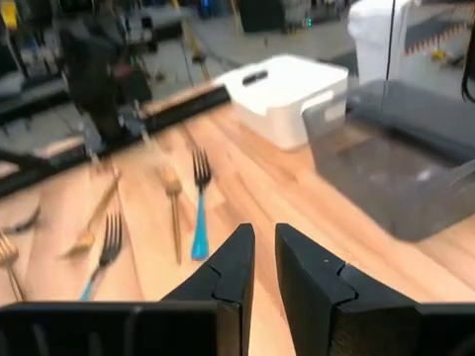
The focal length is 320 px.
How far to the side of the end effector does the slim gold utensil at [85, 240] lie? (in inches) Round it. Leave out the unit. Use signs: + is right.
-9
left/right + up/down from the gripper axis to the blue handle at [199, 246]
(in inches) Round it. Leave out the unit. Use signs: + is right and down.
-2, 6
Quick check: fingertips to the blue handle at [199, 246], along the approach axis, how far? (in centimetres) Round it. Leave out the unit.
23
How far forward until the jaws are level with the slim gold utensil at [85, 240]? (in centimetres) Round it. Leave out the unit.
28
